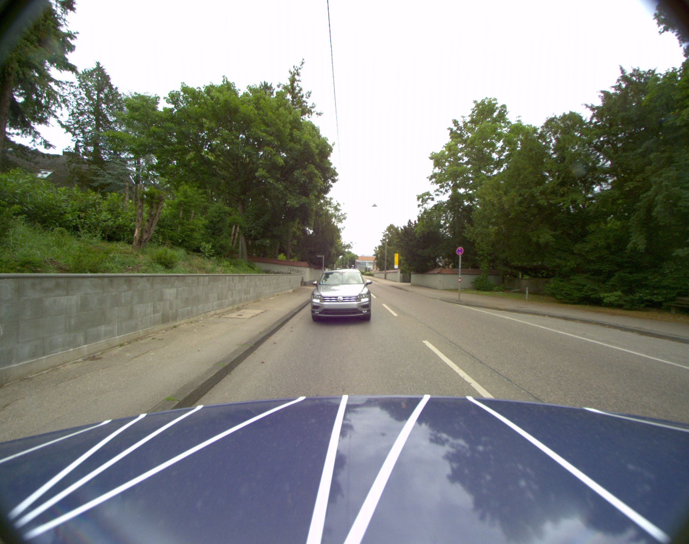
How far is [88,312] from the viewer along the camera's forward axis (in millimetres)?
3661

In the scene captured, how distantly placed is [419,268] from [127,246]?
23530mm

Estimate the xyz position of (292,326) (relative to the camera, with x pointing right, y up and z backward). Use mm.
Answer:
(-1636, -1590, -7392)

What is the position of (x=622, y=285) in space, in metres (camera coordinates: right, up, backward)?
(12.34, -0.46, -10.80)

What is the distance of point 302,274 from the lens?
23231mm

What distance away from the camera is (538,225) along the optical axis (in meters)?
13.0

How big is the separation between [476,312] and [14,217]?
1454 cm

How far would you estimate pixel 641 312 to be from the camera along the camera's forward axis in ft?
33.6

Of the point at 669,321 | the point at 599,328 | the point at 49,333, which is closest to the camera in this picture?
the point at 49,333

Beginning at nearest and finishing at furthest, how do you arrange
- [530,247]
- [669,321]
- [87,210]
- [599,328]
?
[87,210] < [599,328] < [669,321] < [530,247]

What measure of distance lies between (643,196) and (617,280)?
11.2 ft

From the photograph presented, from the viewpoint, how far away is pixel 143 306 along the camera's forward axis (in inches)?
184

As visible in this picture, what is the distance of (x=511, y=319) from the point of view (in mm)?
8791

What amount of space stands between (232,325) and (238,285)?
248 cm

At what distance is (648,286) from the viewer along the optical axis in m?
9.91

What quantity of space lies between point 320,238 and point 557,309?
18964 millimetres

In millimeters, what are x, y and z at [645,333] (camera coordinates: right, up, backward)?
(8588, -1680, -6935)

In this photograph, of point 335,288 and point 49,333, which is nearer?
point 49,333

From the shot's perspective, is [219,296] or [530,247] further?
[530,247]

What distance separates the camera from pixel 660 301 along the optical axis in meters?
9.78

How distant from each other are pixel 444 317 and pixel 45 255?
432 inches

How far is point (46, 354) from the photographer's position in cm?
316

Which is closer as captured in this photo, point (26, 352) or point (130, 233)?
point (26, 352)
